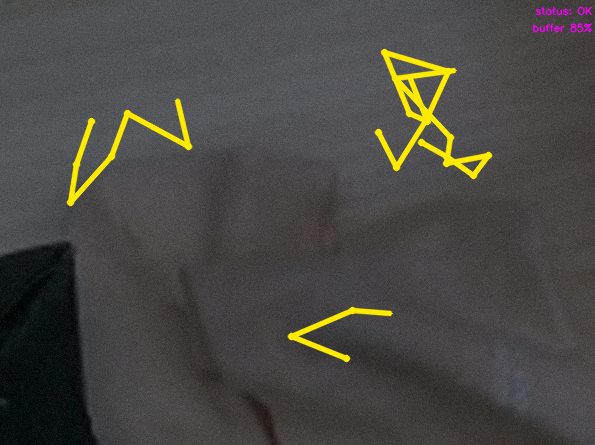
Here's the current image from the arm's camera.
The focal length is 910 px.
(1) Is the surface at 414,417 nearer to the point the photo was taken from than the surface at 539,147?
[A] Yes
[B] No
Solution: A
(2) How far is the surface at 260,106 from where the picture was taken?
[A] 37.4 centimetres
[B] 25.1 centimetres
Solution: B
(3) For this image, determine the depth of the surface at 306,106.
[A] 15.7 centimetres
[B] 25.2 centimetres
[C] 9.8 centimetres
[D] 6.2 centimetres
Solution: B
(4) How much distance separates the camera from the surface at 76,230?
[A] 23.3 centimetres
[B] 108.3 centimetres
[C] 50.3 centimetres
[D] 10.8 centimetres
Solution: A
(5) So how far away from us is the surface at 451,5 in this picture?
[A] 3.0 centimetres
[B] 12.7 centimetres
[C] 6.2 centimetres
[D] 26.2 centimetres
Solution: D
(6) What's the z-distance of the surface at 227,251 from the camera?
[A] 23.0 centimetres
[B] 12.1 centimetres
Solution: A
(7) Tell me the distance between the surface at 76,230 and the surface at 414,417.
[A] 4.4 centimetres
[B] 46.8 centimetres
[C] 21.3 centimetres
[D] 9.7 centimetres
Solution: D
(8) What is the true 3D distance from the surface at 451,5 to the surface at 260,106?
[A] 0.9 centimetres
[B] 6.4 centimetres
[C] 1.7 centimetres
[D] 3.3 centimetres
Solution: B
